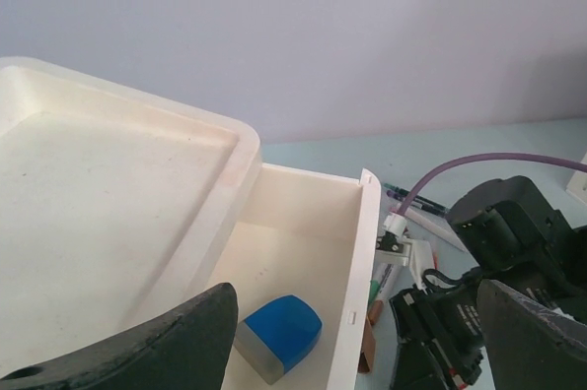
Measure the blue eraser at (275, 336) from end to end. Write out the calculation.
Actual size ≈ 5.4 cm
Opposite edges: (249, 361), (308, 306)
Size in the image = √((308 - 249)² + (361 - 306)²) = 81 px
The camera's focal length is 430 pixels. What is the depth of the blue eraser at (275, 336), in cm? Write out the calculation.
Distance = focal length × actual size / size in the image = 430 × 5.4 / 81 = 28.7 cm
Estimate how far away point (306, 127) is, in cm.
71.7
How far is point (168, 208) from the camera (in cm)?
26.6
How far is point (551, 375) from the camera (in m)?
0.09
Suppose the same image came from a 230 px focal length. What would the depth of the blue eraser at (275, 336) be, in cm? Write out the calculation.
Distance = focal length × actual size / size in the image = 230 × 5.4 / 81 = 15.3 cm
